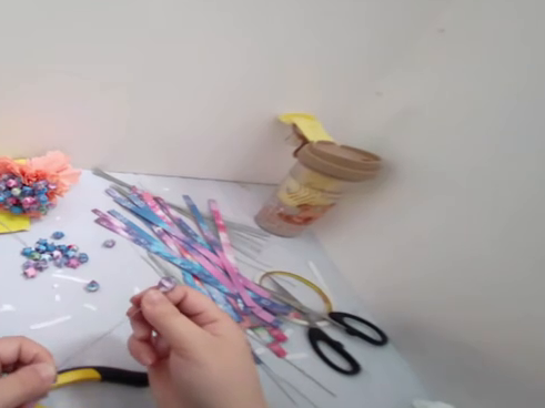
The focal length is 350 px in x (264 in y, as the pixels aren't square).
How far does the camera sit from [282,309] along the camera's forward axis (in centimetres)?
44.7

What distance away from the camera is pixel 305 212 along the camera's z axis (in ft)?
1.839

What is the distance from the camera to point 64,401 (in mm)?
259

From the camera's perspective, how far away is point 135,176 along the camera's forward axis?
0.583 m

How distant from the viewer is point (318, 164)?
1.672 feet

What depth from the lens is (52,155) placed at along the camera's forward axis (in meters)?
0.443

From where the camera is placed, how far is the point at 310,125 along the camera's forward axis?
22.69 inches

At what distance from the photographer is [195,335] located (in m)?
0.236

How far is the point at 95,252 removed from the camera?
1.298 feet
